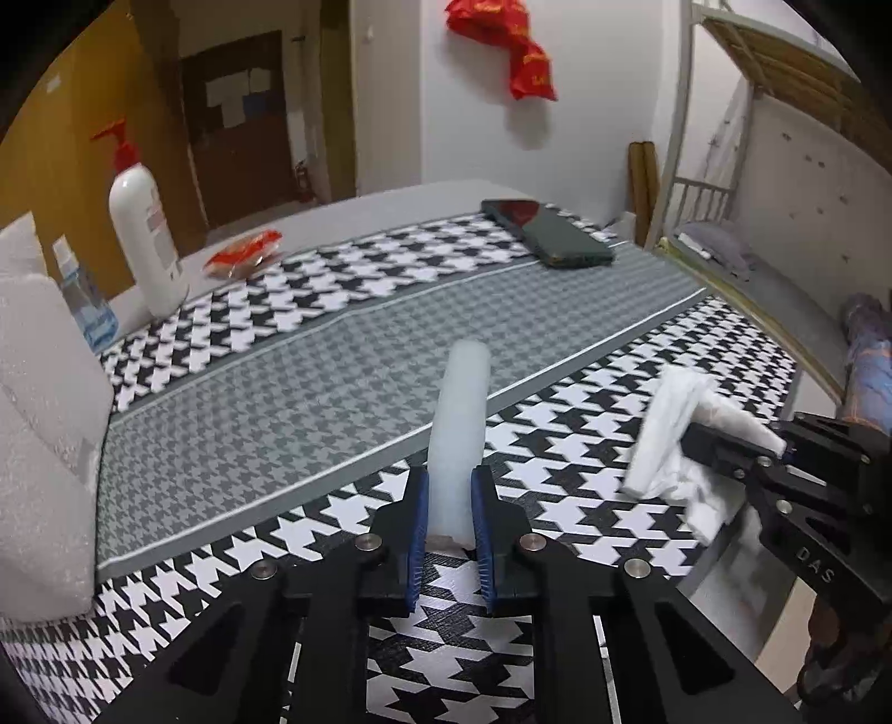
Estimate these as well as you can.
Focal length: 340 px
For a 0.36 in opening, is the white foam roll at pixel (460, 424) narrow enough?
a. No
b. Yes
a

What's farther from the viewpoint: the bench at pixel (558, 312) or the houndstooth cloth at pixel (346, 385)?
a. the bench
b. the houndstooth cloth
a

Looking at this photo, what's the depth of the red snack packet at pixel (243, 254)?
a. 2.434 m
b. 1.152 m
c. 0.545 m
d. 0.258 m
d

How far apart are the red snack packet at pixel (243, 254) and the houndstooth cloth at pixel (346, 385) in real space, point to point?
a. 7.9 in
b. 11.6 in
a

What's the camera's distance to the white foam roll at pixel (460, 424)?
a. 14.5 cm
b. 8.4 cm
a

